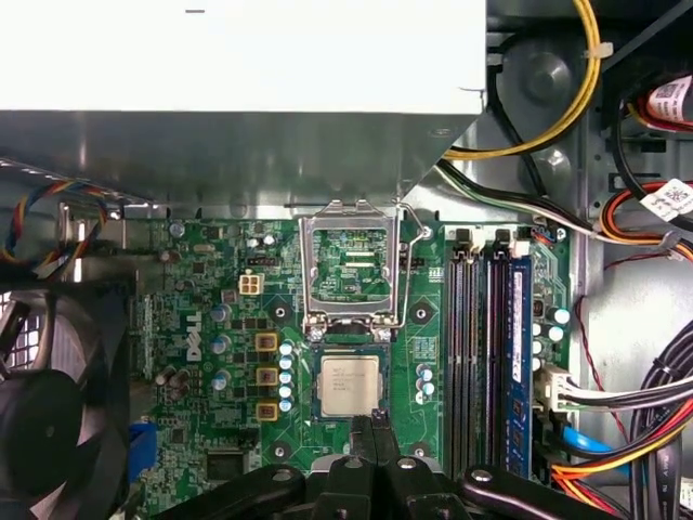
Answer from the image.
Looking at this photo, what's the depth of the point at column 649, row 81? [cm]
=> 18.2 centimetres
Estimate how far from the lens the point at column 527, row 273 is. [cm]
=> 19.9 centimetres
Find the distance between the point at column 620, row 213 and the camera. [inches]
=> 8.1 inches
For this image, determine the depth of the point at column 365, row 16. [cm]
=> 8.7 centimetres
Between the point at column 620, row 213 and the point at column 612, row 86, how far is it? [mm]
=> 71 millimetres
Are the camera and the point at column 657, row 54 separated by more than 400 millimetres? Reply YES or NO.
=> NO
